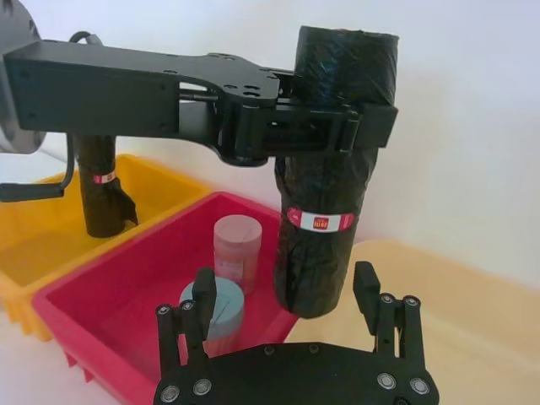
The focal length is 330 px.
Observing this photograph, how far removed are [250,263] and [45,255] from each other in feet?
0.828

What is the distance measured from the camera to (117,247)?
0.318 m

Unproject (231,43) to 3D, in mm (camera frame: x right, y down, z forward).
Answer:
(-45, -181, 374)

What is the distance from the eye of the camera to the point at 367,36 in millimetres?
131

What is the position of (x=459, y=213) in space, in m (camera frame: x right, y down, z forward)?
(0.184, 0.011, 0.322)

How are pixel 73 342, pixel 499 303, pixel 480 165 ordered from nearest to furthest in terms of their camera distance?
1. pixel 73 342
2. pixel 480 165
3. pixel 499 303

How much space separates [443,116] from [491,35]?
6.8 cm

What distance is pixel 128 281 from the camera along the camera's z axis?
335mm

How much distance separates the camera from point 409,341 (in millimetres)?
131

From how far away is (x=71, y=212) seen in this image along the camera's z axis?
447 mm

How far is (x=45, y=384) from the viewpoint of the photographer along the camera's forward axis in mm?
270

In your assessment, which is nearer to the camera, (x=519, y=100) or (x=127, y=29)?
(x=519, y=100)

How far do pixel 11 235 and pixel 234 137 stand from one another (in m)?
0.410

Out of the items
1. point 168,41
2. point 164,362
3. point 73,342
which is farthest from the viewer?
point 168,41

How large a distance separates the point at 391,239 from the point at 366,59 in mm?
277

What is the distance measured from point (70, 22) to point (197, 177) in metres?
0.299

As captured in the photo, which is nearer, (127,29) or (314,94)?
(314,94)

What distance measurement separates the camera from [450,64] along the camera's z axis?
0.892 ft

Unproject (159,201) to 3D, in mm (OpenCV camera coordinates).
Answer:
(-167, -2, 492)

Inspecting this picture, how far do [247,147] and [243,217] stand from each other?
0.248 metres

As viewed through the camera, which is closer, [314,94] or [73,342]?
[314,94]

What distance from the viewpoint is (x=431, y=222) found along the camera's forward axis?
1.119 ft

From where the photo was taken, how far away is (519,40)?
0.242 metres
